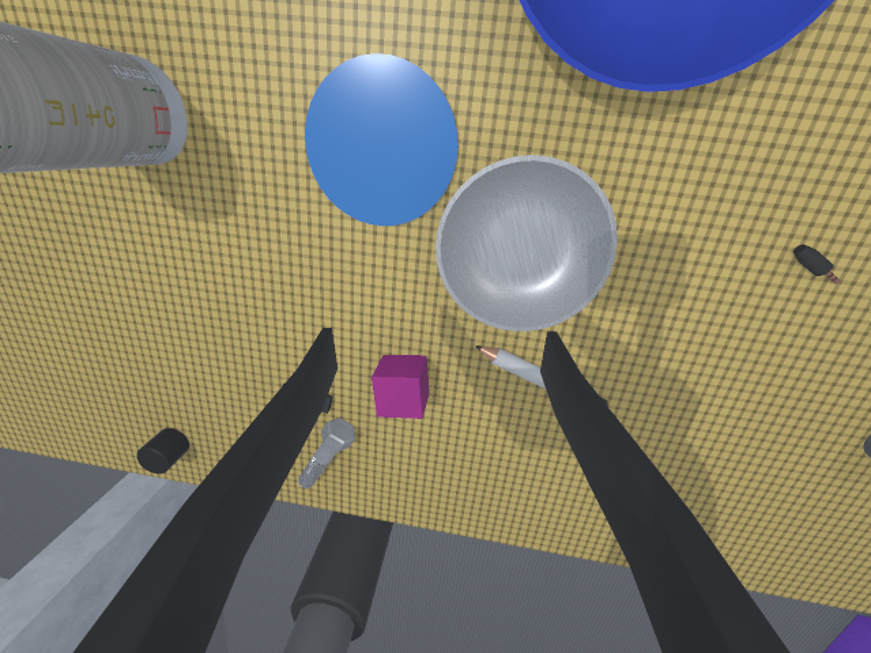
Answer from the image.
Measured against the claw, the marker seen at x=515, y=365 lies right.
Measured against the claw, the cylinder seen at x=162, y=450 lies left.
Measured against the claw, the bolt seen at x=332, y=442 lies left.
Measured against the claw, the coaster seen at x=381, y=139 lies left.
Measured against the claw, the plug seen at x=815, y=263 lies right.
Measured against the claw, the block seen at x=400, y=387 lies left.
